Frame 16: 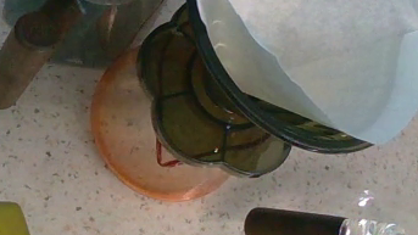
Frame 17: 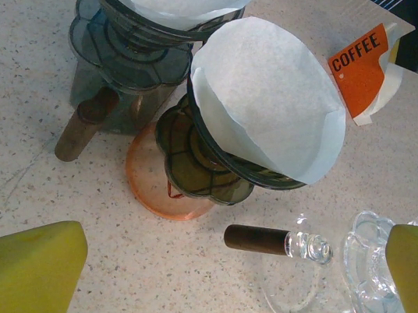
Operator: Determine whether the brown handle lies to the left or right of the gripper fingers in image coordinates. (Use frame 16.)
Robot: right
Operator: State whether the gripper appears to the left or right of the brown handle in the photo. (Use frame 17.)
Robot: right
